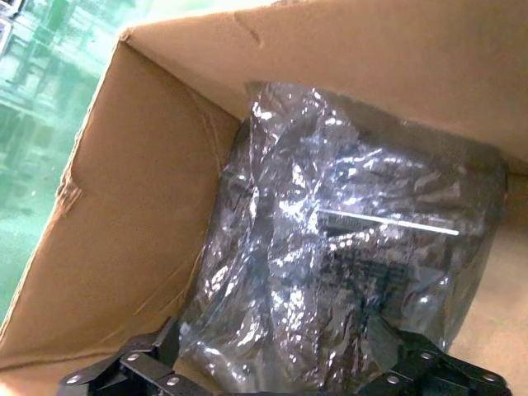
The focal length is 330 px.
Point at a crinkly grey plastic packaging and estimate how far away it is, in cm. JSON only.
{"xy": [356, 214], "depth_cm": 19.7}
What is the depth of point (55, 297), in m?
0.221
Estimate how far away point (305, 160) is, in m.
0.210
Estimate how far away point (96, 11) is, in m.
2.899
